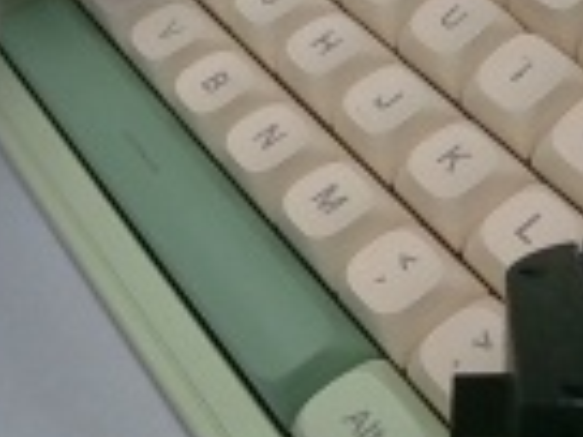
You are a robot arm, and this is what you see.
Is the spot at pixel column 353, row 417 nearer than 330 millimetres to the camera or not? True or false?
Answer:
true
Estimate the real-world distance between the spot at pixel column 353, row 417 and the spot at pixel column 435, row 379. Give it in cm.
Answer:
Straight line: 1.3 centimetres.
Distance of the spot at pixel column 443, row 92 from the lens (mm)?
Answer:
It's roughly 164 millimetres from the lens.
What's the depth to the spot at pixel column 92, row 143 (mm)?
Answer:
Roughly 184 millimetres.
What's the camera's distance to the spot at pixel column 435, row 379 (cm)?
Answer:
I'd estimate 12.9 centimetres.
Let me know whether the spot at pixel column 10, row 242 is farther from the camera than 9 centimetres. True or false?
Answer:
true
